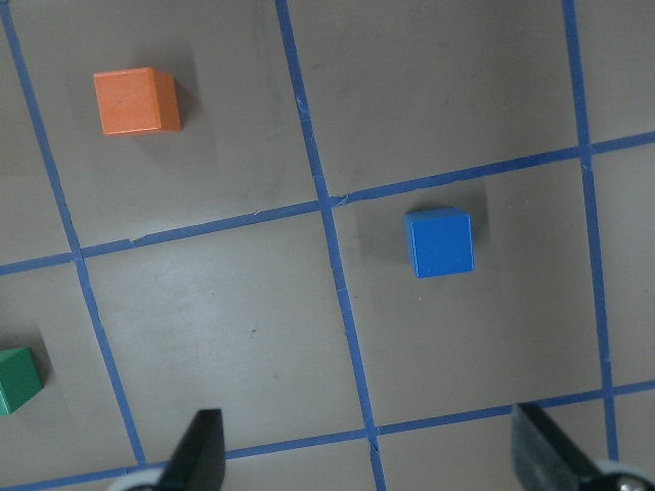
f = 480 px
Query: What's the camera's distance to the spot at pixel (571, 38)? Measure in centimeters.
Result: roughly 40.3 centimetres
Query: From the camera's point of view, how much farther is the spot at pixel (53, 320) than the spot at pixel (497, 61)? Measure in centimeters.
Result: roughly 6.6 centimetres
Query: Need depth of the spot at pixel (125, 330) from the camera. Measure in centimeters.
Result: roughly 47.4 centimetres
